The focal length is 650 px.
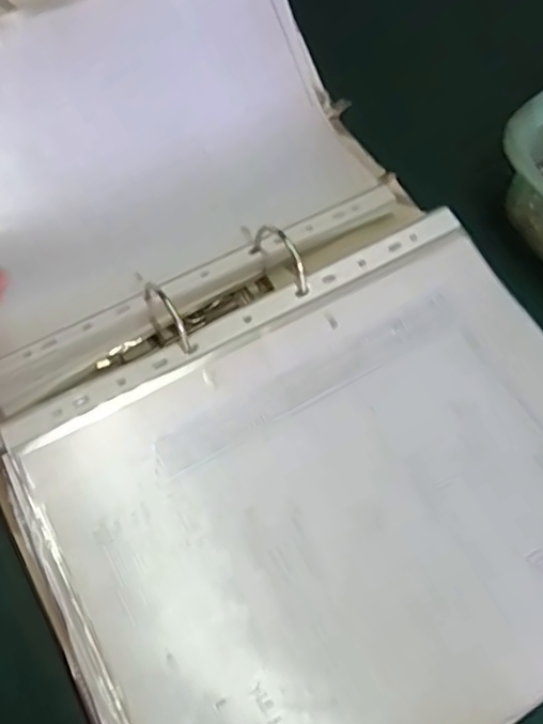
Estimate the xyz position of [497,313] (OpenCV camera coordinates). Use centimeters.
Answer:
(12.8, -3.1, 41.3)

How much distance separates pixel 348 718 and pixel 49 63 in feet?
1.336

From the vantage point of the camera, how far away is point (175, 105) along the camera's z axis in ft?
1.426

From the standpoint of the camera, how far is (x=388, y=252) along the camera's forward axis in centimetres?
41.6

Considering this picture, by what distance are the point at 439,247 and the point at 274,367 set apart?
132mm

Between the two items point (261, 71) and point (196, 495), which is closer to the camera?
point (196, 495)

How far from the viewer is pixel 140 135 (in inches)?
17.07

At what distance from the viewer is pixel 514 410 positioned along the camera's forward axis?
0.395m

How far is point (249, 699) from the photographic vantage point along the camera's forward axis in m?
0.318

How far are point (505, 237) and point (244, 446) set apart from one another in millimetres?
318

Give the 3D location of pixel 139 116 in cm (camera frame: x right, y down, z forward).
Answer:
(-9.3, -17.2, 43.1)

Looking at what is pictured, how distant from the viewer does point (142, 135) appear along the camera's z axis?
0.433 metres

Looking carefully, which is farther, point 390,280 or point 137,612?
point 390,280

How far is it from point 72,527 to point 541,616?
0.229m

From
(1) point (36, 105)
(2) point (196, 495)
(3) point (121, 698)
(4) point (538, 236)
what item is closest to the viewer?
(3) point (121, 698)

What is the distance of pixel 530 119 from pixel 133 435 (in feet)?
1.066

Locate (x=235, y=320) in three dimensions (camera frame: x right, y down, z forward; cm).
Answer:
(-2.4, -2.6, 38.1)

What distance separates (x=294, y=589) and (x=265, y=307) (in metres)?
0.151

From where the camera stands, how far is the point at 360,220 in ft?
1.497

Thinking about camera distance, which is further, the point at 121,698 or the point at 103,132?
the point at 103,132

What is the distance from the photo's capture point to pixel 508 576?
36.0 centimetres

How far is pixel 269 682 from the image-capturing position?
0.322 m

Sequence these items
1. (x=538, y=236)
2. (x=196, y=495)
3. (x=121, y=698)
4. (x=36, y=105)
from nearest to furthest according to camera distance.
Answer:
(x=121, y=698) < (x=196, y=495) < (x=36, y=105) < (x=538, y=236)
